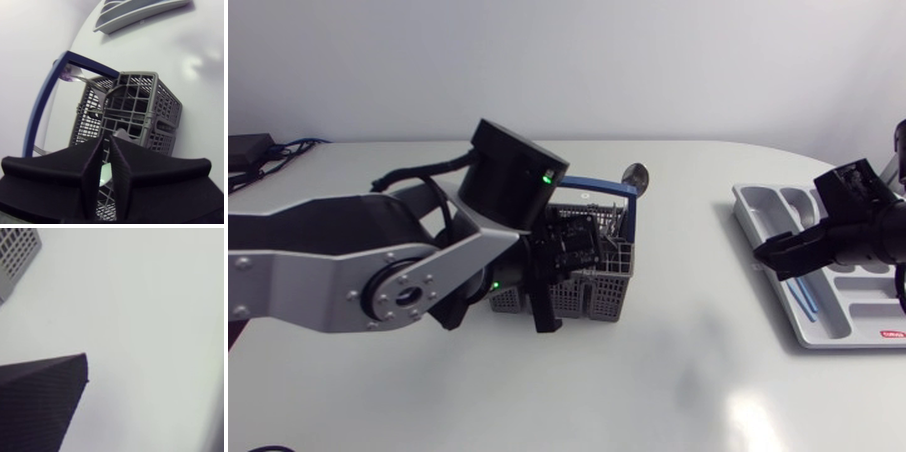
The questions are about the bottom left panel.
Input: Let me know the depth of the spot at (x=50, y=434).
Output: 3.3 in
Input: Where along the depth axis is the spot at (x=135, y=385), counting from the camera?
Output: 10.4 in
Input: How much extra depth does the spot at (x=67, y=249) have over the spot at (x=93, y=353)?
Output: 1.8 in
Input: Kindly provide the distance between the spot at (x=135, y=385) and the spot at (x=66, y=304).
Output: 4.2 in
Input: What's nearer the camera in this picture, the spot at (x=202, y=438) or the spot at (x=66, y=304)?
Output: the spot at (x=202, y=438)
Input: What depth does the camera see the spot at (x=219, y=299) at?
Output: 11.2 in
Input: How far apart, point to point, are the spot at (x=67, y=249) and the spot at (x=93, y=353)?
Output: 4.9 in
